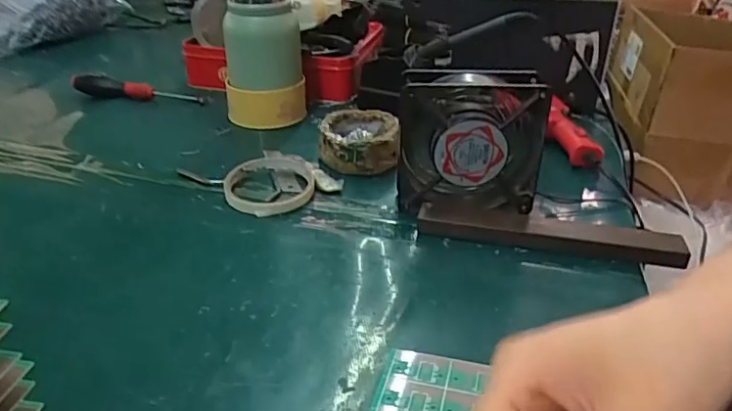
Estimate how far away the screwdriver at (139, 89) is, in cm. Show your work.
Edge pixels: (71, 79), (205, 104)
Actual size across the line of sight ≈ 17.9 cm
Size in pixels = √((205 - 71)² + (104 - 79)²) = 136 px
Focal length ≈ 560 px
Depth = focal length · actual size / size in pixels = 560 · 17.9 / 136 = 73.7 cm
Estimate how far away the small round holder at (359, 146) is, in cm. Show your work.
Edge pixels: (318, 140), (400, 140)
Actual size across the line of sight ≈ 8.7 cm
Size in pixels = 400 - 318 = 82 px
Depth = focal length · actual size / size in pixels = 560 · 8.7 / 82 = 59.4 cm
